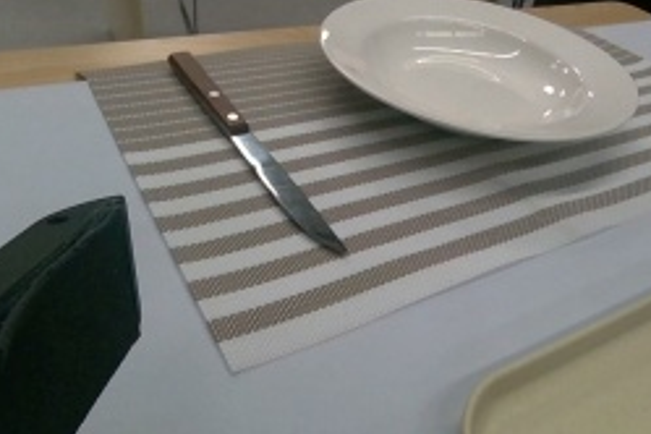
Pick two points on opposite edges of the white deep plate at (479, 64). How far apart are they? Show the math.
Real span ≈ 20.8 cm
Opposite edges: (318, 33), (635, 101)
Apparent span = √((635 − 318)² + (101 − 33)²) = 324 px
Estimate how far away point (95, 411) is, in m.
0.189
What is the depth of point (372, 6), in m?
0.428
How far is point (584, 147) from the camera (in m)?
0.375
